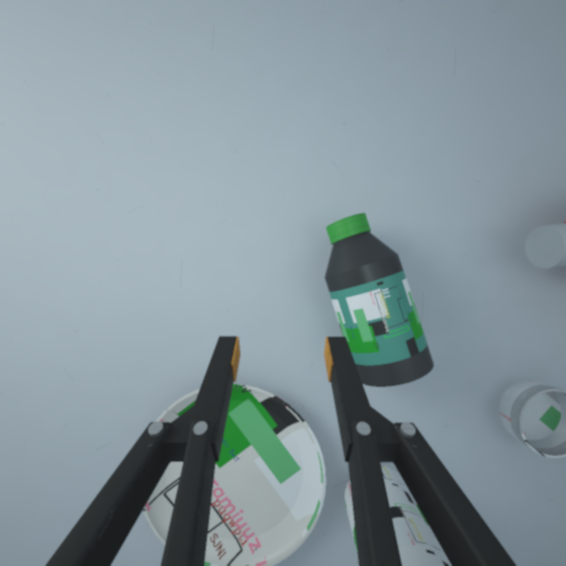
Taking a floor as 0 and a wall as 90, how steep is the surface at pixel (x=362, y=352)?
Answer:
50 degrees
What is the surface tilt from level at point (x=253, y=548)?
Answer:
26 degrees
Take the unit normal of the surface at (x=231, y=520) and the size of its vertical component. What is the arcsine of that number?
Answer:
90 degrees
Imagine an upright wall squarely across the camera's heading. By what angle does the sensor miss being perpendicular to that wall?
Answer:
2 degrees
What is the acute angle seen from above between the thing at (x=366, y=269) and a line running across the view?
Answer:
72 degrees
